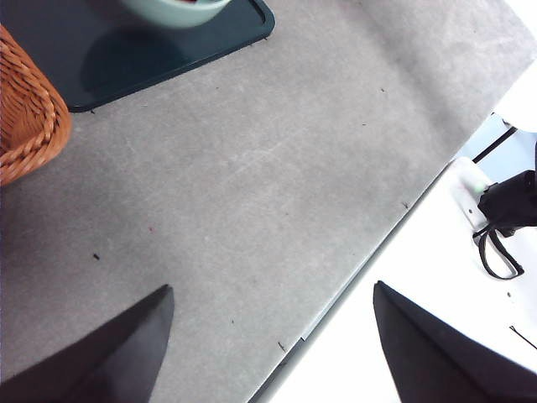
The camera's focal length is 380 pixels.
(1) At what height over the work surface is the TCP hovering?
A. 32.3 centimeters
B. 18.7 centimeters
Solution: B. 18.7 centimeters
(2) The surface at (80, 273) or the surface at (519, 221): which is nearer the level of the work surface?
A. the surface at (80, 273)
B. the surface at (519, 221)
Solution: A. the surface at (80, 273)
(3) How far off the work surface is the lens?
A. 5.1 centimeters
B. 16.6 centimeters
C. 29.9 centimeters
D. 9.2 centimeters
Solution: C. 29.9 centimeters
